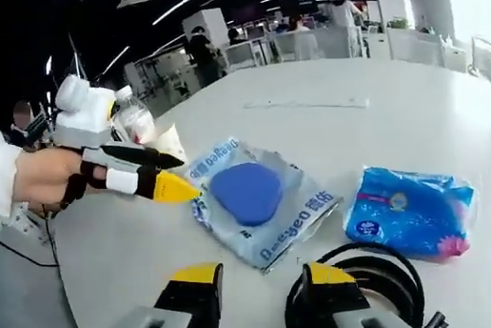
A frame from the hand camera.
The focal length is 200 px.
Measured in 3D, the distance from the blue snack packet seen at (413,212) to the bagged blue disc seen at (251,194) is 6.9 inches.
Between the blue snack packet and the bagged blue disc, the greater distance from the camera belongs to the bagged blue disc.
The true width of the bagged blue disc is 2.9 inches.
